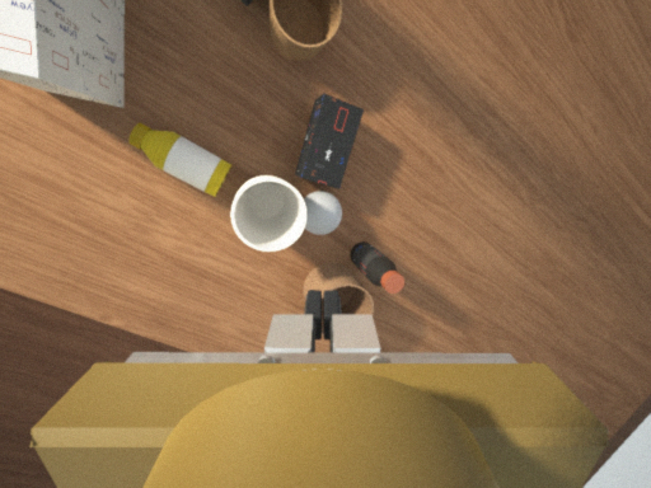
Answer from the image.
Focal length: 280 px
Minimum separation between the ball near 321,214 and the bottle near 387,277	6.4 cm
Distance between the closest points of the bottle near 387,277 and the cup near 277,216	12.9 cm
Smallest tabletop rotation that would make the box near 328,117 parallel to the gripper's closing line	73 deg
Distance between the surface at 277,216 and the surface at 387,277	19.2 cm
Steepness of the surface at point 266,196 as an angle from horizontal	0 deg
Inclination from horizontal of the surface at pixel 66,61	90 deg
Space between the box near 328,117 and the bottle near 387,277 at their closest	11.6 cm
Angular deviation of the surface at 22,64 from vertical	90 deg
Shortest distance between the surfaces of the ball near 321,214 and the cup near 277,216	1.0 cm
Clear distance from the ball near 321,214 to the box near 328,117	1.1 cm
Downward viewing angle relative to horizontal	67 deg
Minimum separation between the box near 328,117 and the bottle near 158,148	9.3 cm
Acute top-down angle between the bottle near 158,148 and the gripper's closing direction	31 deg
